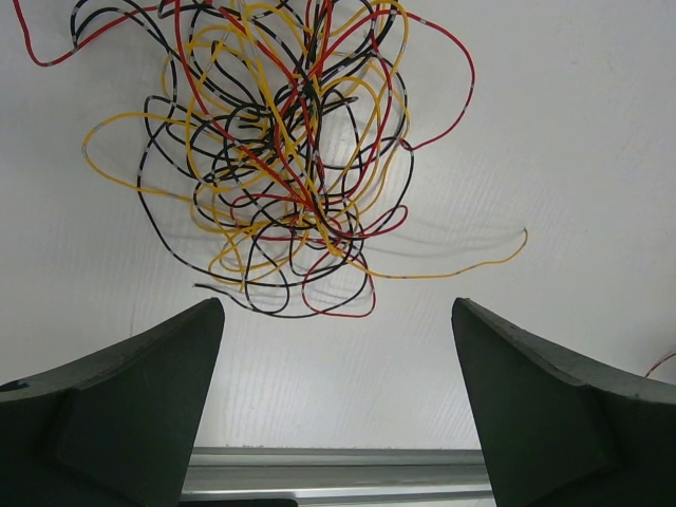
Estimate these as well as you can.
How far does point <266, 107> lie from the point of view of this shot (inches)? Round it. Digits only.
8
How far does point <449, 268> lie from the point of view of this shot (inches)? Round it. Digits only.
11
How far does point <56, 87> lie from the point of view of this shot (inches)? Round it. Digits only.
7
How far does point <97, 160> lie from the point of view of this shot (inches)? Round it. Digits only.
8
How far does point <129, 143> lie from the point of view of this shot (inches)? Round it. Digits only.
8
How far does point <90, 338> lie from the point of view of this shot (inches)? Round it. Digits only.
9
